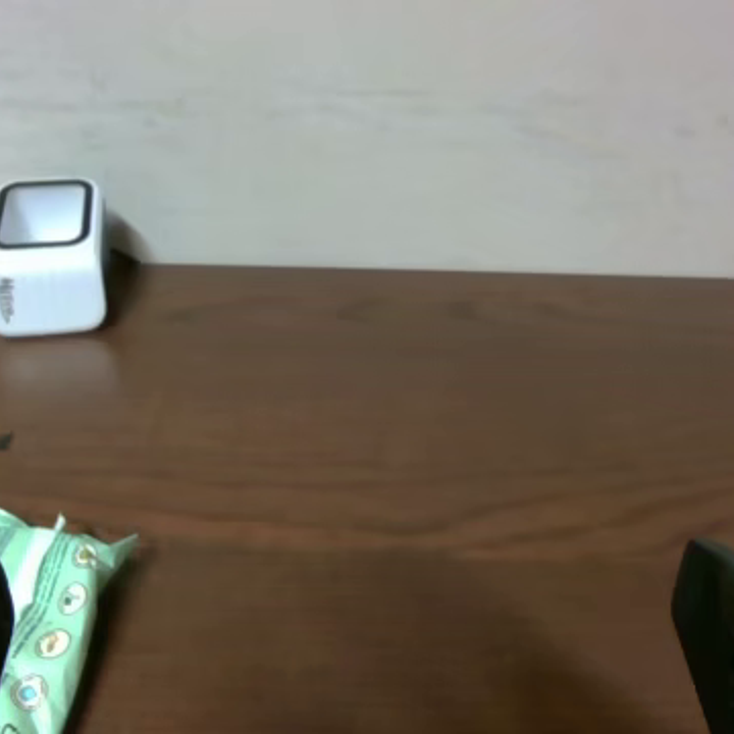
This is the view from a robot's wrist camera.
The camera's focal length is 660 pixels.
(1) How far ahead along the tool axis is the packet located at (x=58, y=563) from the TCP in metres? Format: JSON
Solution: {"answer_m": 0.134}
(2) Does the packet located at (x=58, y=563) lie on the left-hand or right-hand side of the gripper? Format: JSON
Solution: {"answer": "left"}
